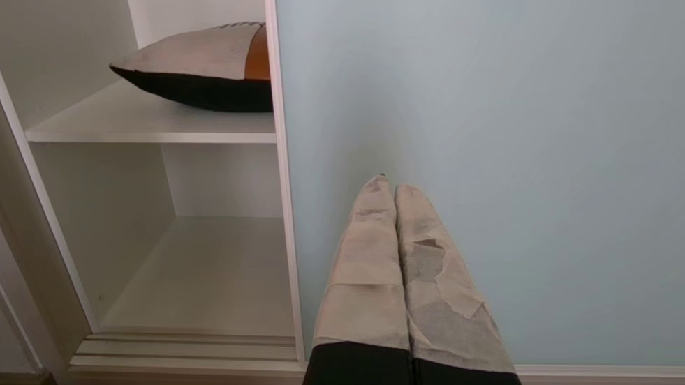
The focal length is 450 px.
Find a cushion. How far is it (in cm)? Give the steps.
Pixel: (202, 68)
Endpoints: (186, 33), (192, 105)
Size in pixels = sqrt((192 - 186)^2 + (105 - 33)^2) = 72 px
Actual size ≈ 12.1 cm
Distance from the camera = focal length * actual size / size in pixels = 450 * 12.1 / 72 = 75.6 cm
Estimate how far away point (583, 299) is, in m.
0.82
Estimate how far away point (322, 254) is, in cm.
75.3
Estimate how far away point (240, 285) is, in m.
1.06
